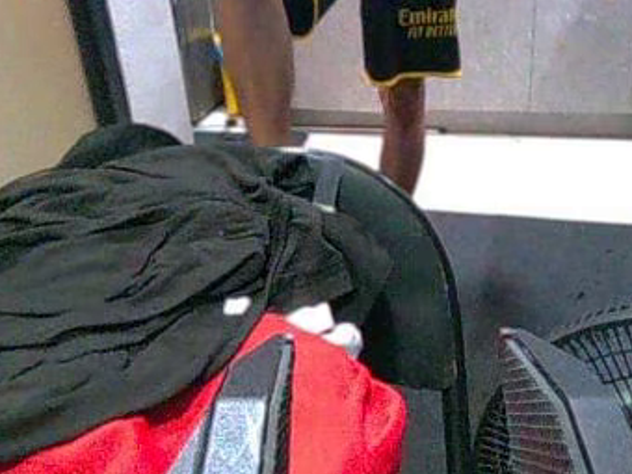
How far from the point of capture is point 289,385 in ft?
0.33

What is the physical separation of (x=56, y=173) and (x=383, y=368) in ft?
0.89

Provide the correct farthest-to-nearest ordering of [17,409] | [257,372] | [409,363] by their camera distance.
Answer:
[409,363] → [17,409] → [257,372]

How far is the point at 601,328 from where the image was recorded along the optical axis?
543mm

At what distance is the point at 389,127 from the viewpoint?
1354 millimetres

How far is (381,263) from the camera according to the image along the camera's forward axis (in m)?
0.47

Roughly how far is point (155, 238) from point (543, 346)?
377mm

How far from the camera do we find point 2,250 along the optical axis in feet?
1.55

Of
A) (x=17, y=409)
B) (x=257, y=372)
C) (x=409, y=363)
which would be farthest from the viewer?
(x=409, y=363)

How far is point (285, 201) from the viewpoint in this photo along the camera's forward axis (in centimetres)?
46.8

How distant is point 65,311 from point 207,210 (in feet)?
0.34

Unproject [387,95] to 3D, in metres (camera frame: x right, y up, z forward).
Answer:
(0.126, 0.246, 1.314)

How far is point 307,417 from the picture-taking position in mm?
339

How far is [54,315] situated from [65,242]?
0.06 meters

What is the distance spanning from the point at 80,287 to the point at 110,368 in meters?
0.08

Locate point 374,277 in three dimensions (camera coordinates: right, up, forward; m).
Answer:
(0.036, -0.025, 0.454)

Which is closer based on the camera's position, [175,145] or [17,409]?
[17,409]

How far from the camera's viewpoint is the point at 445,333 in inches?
21.57

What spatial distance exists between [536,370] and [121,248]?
0.39 metres

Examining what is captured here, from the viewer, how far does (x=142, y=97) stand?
3.904 ft

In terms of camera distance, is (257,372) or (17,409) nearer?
(257,372)

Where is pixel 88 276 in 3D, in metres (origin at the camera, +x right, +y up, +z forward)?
(-0.134, -0.023, 0.438)
